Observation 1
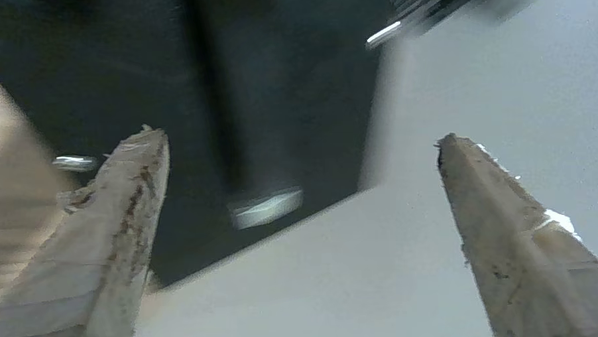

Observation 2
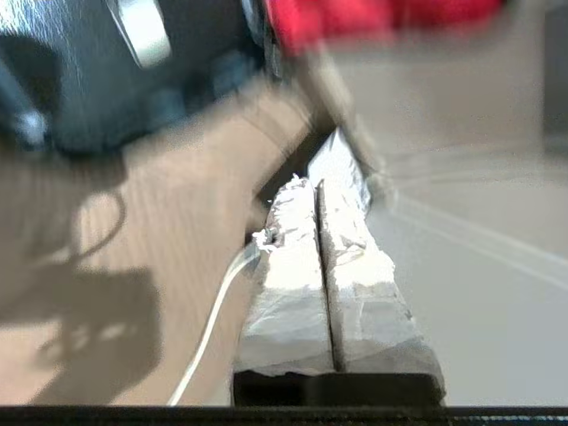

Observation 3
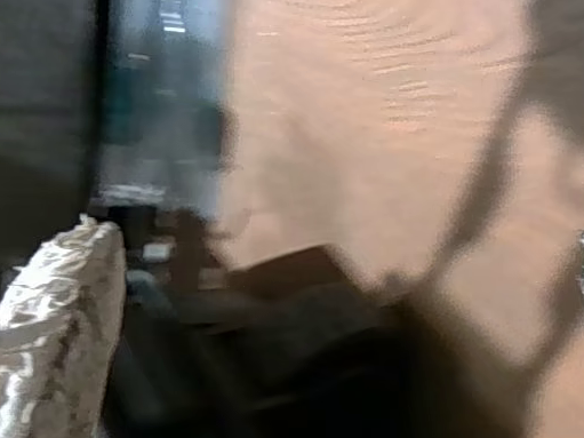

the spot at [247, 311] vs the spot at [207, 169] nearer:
The spot at [247, 311].
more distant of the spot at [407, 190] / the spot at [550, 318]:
The spot at [407, 190].
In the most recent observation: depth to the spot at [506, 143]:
453 mm.
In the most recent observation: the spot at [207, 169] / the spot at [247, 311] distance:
311 mm.
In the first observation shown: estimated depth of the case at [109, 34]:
137 mm.
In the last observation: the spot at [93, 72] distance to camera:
808 mm.
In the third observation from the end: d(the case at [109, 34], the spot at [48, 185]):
259 mm.
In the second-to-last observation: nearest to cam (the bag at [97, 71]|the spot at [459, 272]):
The bag at [97, 71].
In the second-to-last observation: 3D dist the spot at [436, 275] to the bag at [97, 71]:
538 mm.
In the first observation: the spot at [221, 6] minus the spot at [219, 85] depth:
-25 mm.
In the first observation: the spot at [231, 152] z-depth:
205 mm.
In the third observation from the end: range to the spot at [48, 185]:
343 mm.
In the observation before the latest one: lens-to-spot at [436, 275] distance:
594 mm.
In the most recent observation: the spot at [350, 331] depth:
497 mm.
